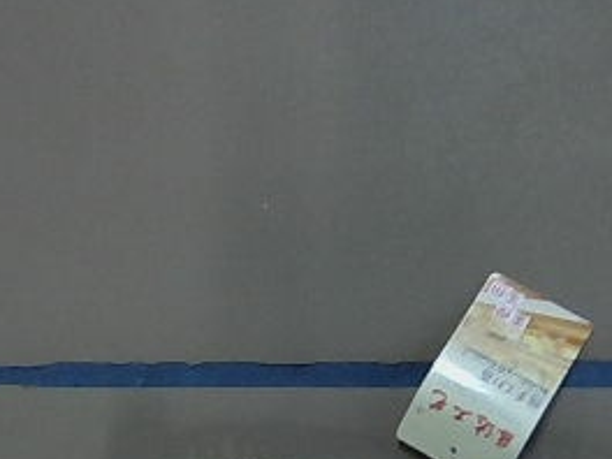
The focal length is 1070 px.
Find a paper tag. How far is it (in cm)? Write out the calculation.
Pixel: (511, 351)
Opposite edges: (443, 350), (543, 410)
Apparent size = √((543 - 443)² + (410 - 350)²) = 117 px
Physical size ≈ 4.1 cm
Depth = focal length · physical size / apparent size = 1070 · 4.1 / 117 = 37.5 cm
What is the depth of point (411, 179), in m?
0.409
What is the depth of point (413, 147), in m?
0.411
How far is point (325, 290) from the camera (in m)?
0.409
